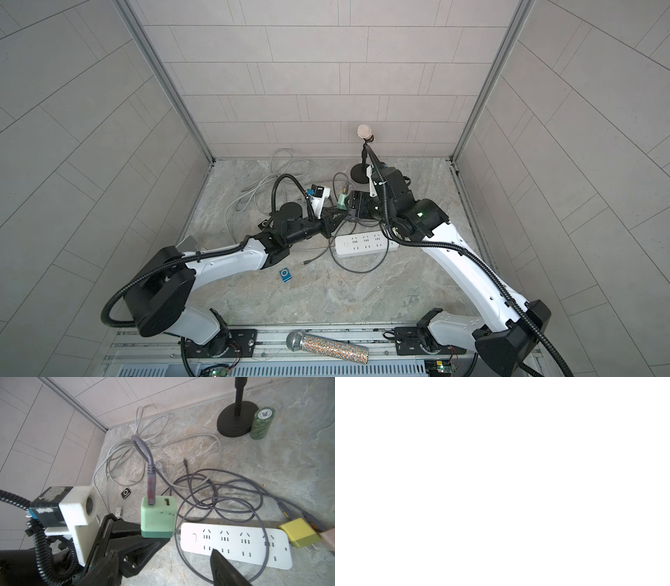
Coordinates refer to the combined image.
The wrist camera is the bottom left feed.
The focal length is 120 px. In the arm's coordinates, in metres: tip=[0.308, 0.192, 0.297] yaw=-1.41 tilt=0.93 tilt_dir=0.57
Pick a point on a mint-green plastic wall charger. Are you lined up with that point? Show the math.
Mint-green plastic wall charger: at (158, 517)
Spot straight below the gripper: (208, 541)
Error right in the picture ≈ -0.020 m
Error up in the picture ≈ 0.032 m
Picture right, in the arm's axes = (cos(yaw), sin(yaw)) = (cos(-1.41), sin(-1.41)) = (0.160, -0.987)
Picture up, in the arm's axes = (-sin(yaw), cos(yaw)) = (0.987, 0.160)
Move = error right · picture right + error up · picture up = -0.020 · (0.160, -0.987) + 0.032 · (0.987, 0.160) = (0.028, 0.025) m
New position = tip + move = (0.308, 0.192) + (0.028, 0.025) = (0.336, 0.217) m
Distance to move = √(0.028² + 0.025²) = 0.038 m
Lined up (within 0.02 m)? 0.038 ≥ 0.02, so no
